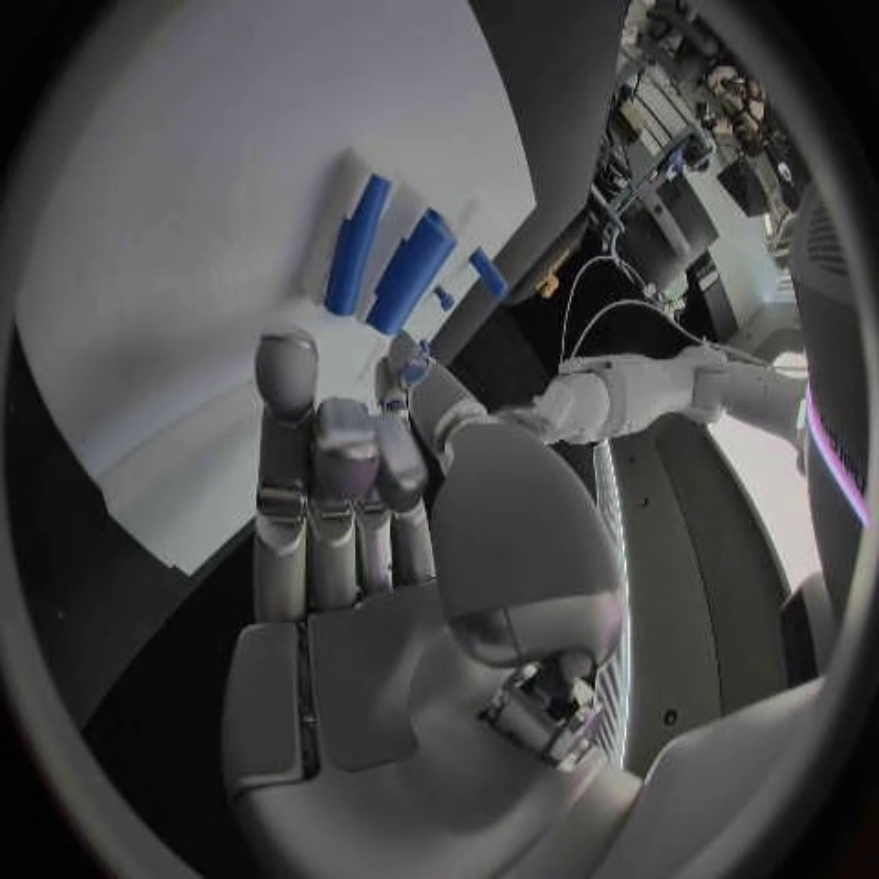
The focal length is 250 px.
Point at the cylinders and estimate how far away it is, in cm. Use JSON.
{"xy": [411, 270], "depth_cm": 12.0}
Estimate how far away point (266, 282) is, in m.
0.08
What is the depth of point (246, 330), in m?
0.09
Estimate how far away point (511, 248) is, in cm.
33.3
